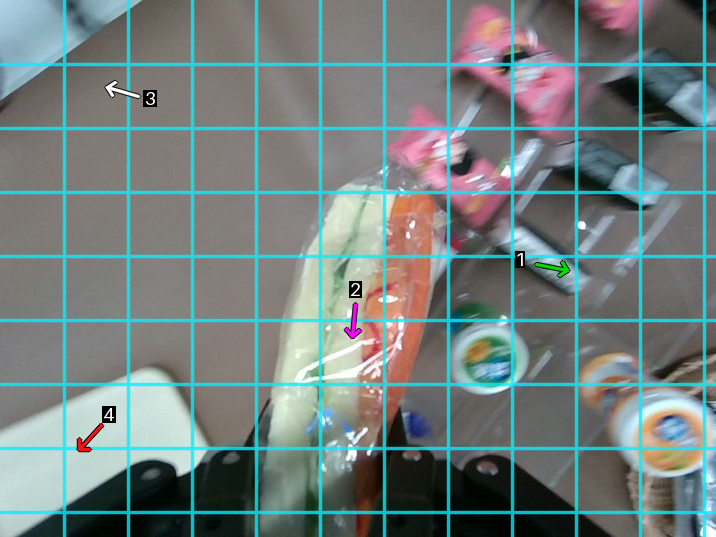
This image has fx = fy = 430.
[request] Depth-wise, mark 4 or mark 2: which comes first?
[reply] Mark 2.
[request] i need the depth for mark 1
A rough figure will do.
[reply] 342 mm.
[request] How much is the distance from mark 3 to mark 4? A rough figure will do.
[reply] 484 mm.
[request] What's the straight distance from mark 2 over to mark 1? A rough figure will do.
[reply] 267 mm.
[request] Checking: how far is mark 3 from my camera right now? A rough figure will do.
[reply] 499 mm.
